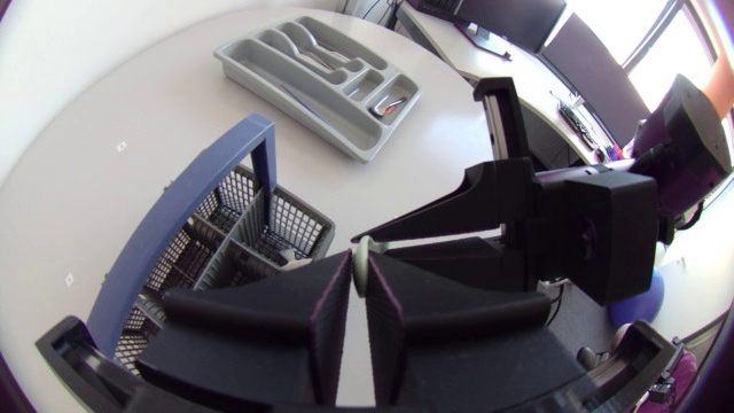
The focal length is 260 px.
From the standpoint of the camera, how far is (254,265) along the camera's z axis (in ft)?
0.68

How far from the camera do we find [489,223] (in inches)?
4.19

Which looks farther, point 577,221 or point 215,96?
point 215,96

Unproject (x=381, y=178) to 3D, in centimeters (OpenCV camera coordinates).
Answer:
(4.1, -1.4, 42.0)

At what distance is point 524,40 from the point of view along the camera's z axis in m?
1.01

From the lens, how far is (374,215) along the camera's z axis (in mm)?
382

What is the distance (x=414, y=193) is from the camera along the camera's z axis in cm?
42.7

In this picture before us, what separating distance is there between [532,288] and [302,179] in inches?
12.86

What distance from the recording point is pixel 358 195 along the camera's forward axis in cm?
39.1

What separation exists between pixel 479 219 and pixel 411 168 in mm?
352

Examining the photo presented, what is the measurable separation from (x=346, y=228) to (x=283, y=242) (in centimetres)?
9.4

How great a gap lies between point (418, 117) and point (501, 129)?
439 millimetres

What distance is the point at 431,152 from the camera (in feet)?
1.62

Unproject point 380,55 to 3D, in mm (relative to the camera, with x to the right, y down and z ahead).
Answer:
(55, -300, 539)

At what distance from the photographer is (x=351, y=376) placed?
0.838 feet

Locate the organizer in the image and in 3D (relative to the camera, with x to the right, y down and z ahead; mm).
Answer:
(291, 109), at (-105, -127, 404)

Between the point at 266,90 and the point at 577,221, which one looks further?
the point at 266,90
